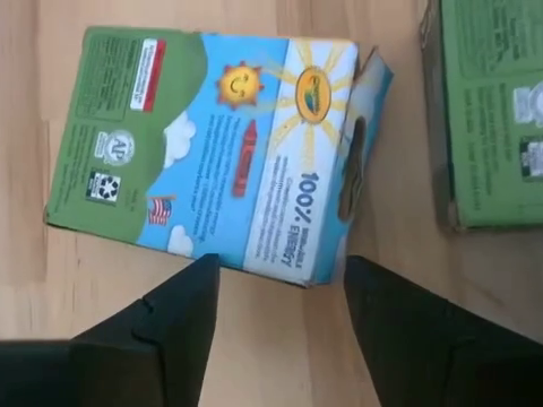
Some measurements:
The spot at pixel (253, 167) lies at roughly 106 mm from the camera.
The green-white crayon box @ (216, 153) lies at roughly 109 mm from the camera.
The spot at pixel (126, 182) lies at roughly 115 mm from the camera.
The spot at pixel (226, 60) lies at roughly 111 mm from the camera.
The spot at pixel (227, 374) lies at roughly 132 mm from the camera.
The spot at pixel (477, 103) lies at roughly 97 mm from the camera.
